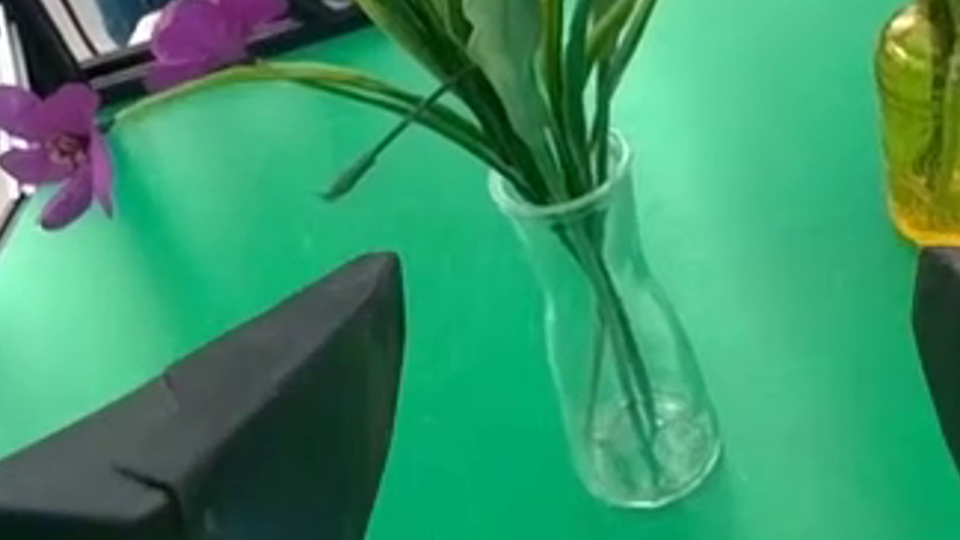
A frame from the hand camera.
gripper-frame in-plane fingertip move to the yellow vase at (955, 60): 14.9 cm to the right / 5.4 cm down
